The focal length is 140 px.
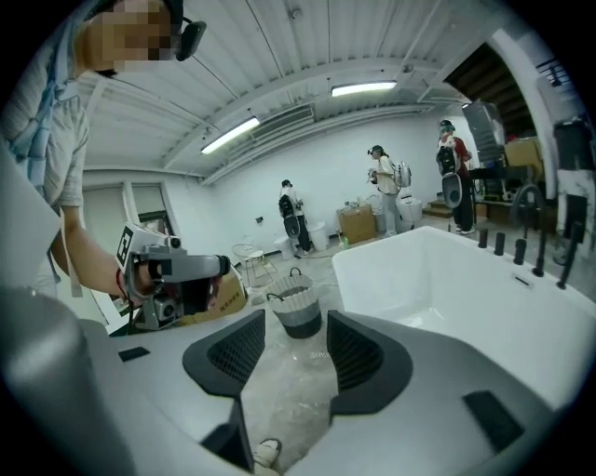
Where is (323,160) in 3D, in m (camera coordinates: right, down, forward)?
(0.711, -1.967, 3.046)

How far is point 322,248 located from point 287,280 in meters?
1.743

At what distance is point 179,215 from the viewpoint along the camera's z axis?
8.189 ft

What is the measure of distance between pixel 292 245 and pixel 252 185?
1931mm

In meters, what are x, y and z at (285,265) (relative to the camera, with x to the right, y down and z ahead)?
(-0.171, 0.467, 2.782)

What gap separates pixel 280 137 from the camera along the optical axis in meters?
2.588

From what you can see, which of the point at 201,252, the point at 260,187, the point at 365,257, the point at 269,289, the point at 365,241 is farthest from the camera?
the point at 260,187

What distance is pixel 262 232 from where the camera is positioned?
12.586 feet

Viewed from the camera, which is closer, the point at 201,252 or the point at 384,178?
the point at 384,178

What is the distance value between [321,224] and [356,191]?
1253mm

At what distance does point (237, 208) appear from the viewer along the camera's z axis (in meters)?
3.737

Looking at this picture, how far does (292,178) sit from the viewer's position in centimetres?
328.6

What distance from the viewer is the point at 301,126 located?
2.470 metres

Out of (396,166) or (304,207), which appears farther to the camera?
(304,207)

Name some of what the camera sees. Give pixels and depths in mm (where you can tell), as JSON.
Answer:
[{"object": "basket", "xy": [299, 312], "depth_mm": 938}, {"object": "shoe", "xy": [269, 453]}]

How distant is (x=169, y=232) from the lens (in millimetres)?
2492

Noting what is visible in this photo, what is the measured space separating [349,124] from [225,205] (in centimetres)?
386.1

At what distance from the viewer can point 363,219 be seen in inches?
96.69
